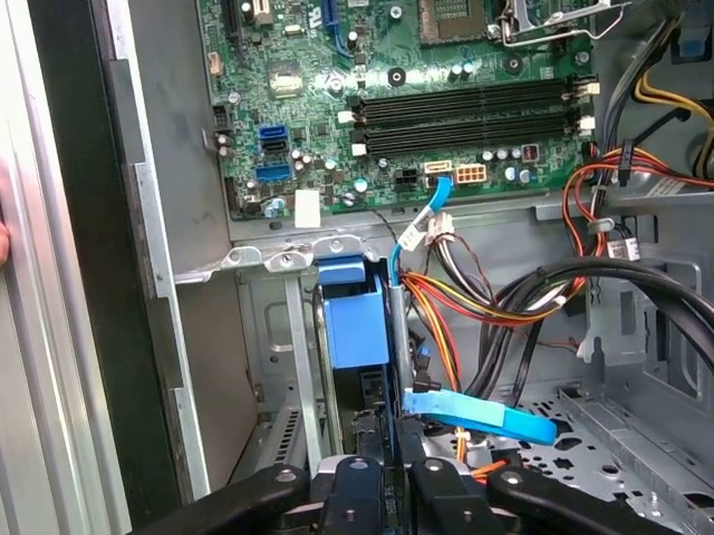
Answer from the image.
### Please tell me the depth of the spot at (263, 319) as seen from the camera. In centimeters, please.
In camera coordinates, the spot at (263, 319) has a depth of 32.0 cm.

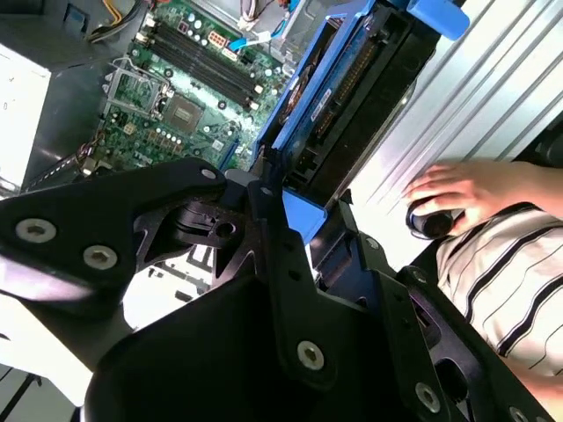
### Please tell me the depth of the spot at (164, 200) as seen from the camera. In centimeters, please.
In camera coordinates, the spot at (164, 200) has a depth of 8.8 cm.

